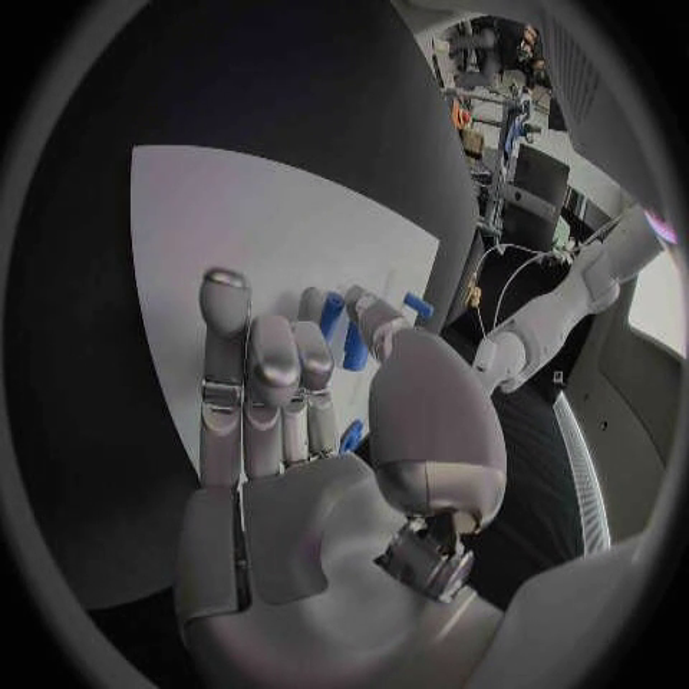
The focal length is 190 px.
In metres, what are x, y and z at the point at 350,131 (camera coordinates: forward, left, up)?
(0.110, -0.009, 0.126)

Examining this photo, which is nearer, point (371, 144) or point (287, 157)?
point (287, 157)

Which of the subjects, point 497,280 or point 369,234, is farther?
point 497,280

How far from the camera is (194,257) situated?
0.081 metres

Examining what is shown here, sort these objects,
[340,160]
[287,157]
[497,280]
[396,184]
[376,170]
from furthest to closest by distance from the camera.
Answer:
[497,280] → [396,184] → [376,170] → [340,160] → [287,157]

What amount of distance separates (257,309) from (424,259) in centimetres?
26.3

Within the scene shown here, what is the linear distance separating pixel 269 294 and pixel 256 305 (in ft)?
0.034

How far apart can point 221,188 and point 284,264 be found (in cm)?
5.7

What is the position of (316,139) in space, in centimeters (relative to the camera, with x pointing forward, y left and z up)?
(9.9, 1.4, 10.6)

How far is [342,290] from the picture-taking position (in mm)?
175

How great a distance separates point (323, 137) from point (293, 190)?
38mm

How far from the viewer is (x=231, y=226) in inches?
3.52

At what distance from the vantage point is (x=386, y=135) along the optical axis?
0.132m

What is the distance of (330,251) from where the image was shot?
147 mm

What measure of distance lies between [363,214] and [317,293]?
0.069 m

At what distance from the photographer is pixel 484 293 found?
2.372 meters

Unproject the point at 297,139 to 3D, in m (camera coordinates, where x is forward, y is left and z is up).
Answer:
(0.091, 0.025, 0.099)

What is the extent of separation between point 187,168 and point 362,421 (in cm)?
39.1

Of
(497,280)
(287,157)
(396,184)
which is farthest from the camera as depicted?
(497,280)

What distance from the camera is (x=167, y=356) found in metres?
0.088

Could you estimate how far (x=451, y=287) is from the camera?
0.516 metres

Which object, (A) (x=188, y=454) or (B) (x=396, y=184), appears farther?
(B) (x=396, y=184)

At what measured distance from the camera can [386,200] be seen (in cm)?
17.0
